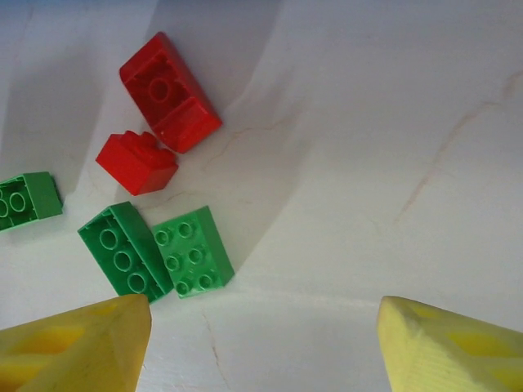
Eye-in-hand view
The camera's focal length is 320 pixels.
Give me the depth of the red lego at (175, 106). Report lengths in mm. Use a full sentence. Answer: Measured from the camera, the red lego at (175, 106) is 173 millimeters away.
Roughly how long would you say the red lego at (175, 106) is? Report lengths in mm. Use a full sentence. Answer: At its longest, the red lego at (175, 106) measures roughly 59 millimeters.
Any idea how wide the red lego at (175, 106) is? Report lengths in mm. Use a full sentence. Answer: The breadth of the red lego at (175, 106) is about 35 millimeters.
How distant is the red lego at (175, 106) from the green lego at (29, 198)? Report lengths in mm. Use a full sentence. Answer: The actual distance between the green lego at (29, 198) and the red lego at (175, 106) is close to 126 millimeters.
